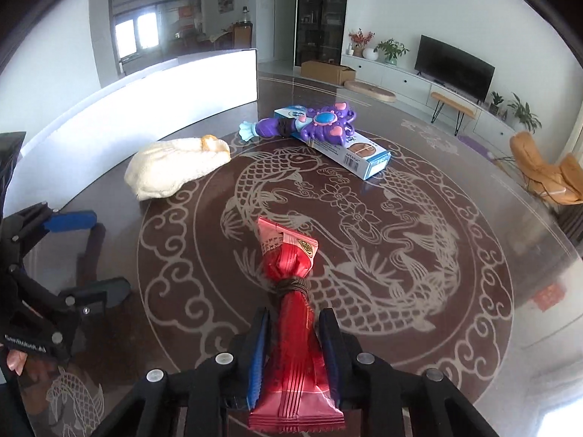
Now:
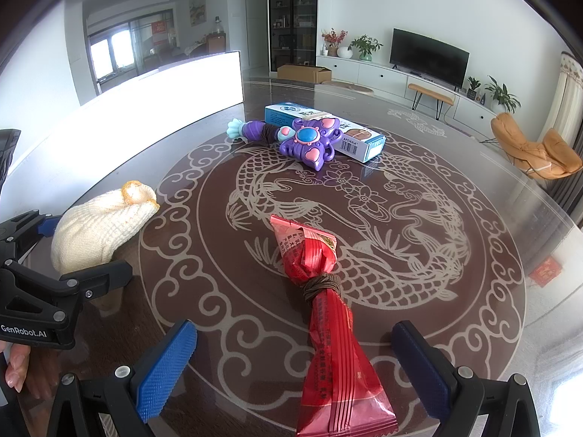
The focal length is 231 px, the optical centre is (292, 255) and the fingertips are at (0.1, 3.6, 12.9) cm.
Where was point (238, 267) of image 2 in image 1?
[224, 275]
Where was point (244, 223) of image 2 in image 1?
[236, 232]
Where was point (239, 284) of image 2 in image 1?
[223, 291]
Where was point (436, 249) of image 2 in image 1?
[422, 277]
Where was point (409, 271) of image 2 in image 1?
[388, 297]
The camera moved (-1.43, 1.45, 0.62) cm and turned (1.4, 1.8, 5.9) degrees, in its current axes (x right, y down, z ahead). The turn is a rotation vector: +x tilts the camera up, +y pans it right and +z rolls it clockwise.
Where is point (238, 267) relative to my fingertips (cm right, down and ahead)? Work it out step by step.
Same point in image 1: (224, 275)
Lens distortion: small
Corrected for the turn = (224, 275) rotated by (-1.4, -1.8, -5.9) degrees = (219, 288)
Parallax in y = 288 - 267 = 21 px
Pixels from centre = 288 - 255 = 33 px
Depth = (focal length * move down - pixels from centre * move ahead) / parallax = (231 * 1.45 - 33 * 0.62) / 21 = (334.95 - 20.46) / 21 = 314.49 / 21 = 15.0 cm
Right of the camera = (x - centre x) * depth / focal length = (238 - 292) * 15.0 / 231 = -3.5 cm
Down from the camera = (y - centre y) * depth / focal length = (267 - 255) * 15.0 / 231 = 0.8 cm
Offset = (right, down, depth) - fingertips = (-3.5, 0.8, 15.0) - (0.1, 3.6, 12.9) = (-3.6, -2.8, 2.1) cm
If I closed now, would that point be between the fingertips? no
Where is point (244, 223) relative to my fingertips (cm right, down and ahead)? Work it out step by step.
Same point in image 1: (236, 232)
Lens distortion: small
Corrected for the turn = (236, 232) rotated by (-1.4, -1.8, -5.9) degrees = (227, 244)
Parallax in y = 244 - 223 = 21 px
Pixels from centre = 244 - 255 = -11 px
Depth = (focal length * move down - pixels from centre * move ahead) / parallax = (231 * 1.45 - (-11) * 0.62) / 21 = (334.95 - (-6.82)) / 21 = 341.77 / 21 = 16.3 cm
Right of the camera = (x - centre x) * depth / focal length = (244 - 292) * 16.3 / 231 = -3.4 cm
Down from the camera = (y - centre y) * depth / focal length = (223 - 255) * 16.3 / 231 = -2.3 cm
Offset = (right, down, depth) - fingertips = (-3.4, -2.3, 16.3) - (0.1, 3.6, 12.9) = (-3.5, -5.9, 3.4) cm
If I closed now, would that point be between the fingertips? no
